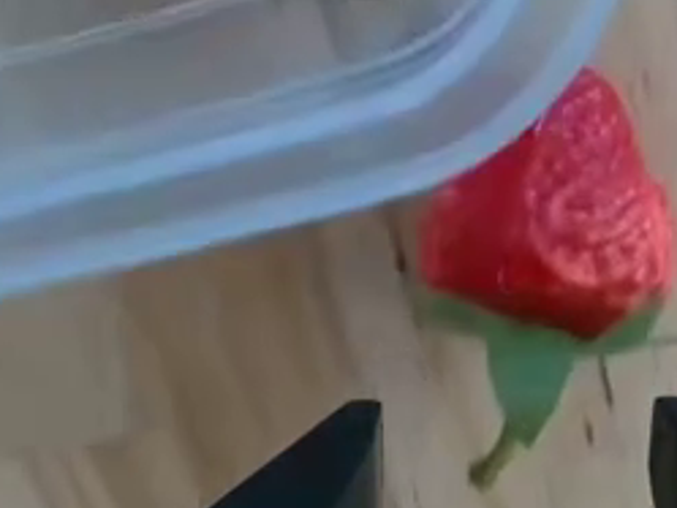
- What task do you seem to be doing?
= I seem to be reaching for the red strawberry-like object, perhaps to put it in the plastic container.
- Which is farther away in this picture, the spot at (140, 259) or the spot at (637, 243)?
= spot at (140, 259)
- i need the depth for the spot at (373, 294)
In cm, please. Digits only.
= 13.4
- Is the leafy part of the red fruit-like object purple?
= No, it's green.
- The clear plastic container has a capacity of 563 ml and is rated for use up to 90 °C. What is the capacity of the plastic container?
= The plastic container has a capacity of 563 ml.
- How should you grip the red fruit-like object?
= Gently, without squeezing hard.
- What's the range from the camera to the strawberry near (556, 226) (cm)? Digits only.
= 9.4
